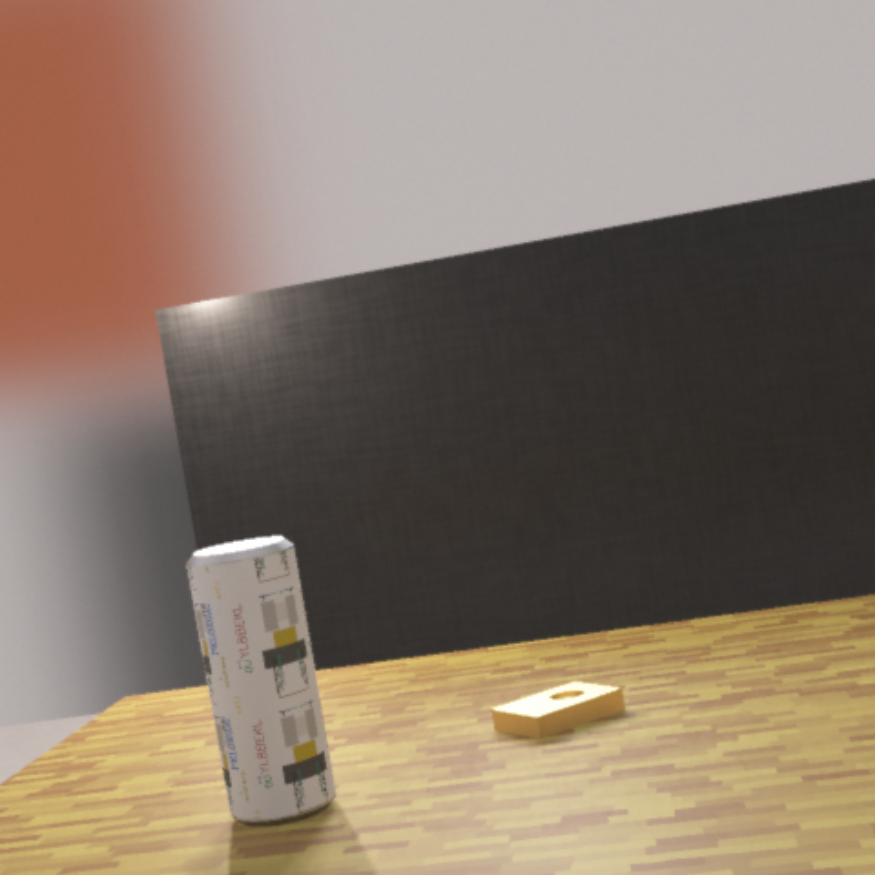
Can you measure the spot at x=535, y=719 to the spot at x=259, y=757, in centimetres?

16.3

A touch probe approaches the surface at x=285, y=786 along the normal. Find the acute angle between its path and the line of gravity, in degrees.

90

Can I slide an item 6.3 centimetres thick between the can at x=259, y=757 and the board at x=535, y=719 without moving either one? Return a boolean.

true

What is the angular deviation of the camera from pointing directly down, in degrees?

88

